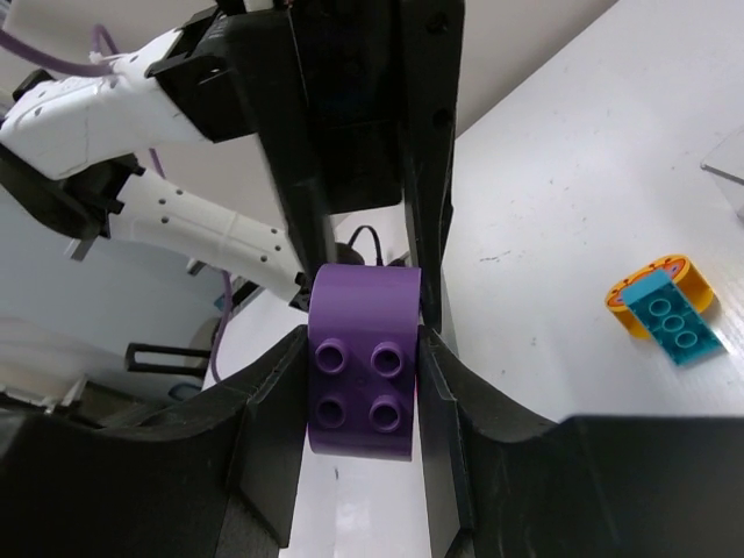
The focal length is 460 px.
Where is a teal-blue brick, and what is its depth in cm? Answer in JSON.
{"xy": [655, 299], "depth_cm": 29.7}
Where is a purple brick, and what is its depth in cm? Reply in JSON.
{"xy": [363, 322], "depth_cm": 12.9}
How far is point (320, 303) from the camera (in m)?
0.13
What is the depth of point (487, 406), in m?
0.08
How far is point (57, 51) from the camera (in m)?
0.62
